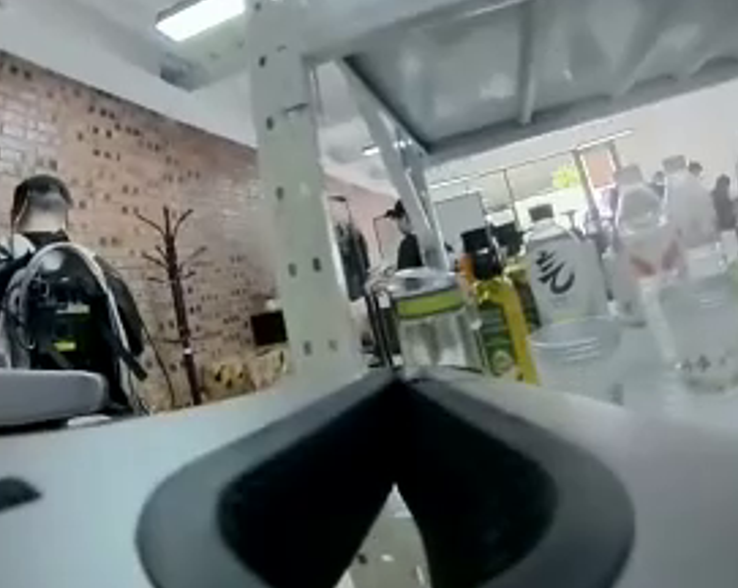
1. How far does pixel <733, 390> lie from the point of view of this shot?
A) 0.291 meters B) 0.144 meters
A
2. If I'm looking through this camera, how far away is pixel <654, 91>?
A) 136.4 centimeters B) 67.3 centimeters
B
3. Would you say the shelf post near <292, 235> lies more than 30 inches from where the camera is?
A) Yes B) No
B
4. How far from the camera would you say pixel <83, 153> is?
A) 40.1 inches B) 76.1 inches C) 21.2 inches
B
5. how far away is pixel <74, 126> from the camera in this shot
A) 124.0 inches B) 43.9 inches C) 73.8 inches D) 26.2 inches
C
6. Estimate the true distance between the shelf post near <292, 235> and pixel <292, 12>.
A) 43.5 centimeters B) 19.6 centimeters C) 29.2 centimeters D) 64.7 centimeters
B
